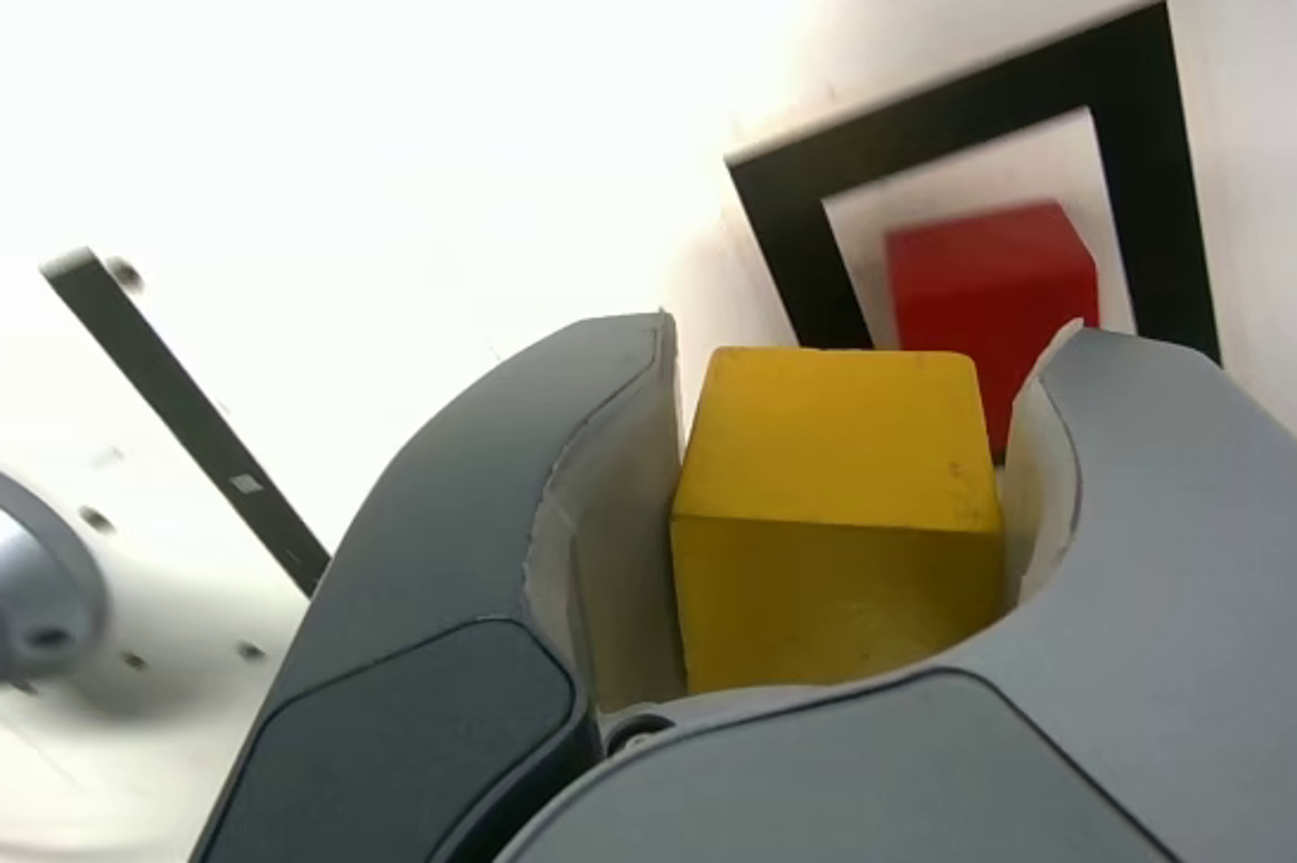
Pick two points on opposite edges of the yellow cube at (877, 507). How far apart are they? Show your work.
Real span ~ 3.8 cm
Edge pixels: (673, 523), (997, 499)
Span in the image = sqrt((997 - 673)**2 + (523 - 499)**2) = 325 px
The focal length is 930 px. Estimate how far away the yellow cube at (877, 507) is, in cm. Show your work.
Depth = focal length * real span / span in the image = 930 * 3.8 / 325 = 10.9 cm
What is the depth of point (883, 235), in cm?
22.3
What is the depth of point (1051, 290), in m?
0.184
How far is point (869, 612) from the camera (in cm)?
11.2
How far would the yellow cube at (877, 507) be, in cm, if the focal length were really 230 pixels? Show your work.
Depth = focal length * real span / span in the image = 230 * 3.8 / 325 = 2.7 cm
